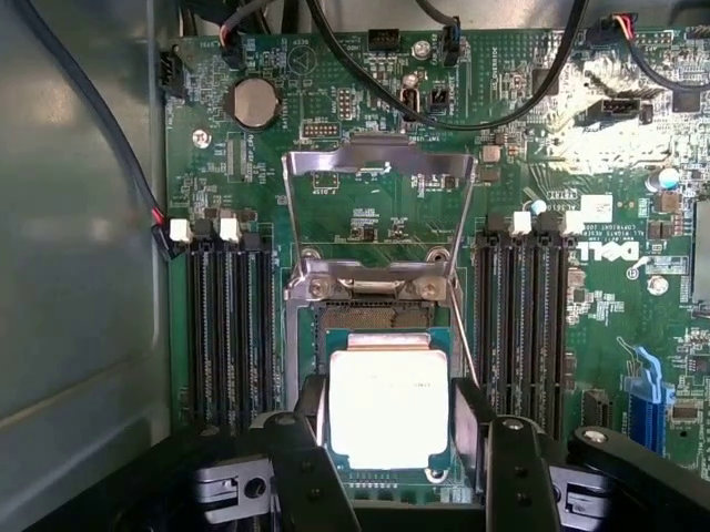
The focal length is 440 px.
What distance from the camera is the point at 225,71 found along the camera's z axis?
0.623 feet

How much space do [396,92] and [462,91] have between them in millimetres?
28

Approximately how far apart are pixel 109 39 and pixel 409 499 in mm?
222

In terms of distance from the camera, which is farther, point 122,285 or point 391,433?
point 122,285

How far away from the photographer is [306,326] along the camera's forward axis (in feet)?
0.630

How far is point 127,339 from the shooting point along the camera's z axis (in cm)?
16.8

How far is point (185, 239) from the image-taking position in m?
0.177

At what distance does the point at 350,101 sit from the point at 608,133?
0.111 meters

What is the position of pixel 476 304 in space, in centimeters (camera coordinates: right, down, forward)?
(5.3, 1.4, 18.8)

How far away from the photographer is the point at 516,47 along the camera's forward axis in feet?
0.603

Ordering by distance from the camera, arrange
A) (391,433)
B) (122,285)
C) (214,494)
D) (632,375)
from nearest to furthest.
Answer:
(214,494)
(391,433)
(122,285)
(632,375)

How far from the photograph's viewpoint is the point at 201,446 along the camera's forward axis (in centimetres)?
9.6

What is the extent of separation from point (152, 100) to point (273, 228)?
0.075 metres

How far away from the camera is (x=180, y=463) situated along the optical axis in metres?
0.089

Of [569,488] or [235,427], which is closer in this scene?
[569,488]

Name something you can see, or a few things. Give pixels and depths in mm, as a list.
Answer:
- open socket (377,317): 187 mm
- green motherboard (366,222): 191 mm
- cpu (389,399): 141 mm

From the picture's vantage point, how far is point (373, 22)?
199 millimetres

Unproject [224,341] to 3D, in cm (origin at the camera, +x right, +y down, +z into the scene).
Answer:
(-5.7, 3.1, 19.1)
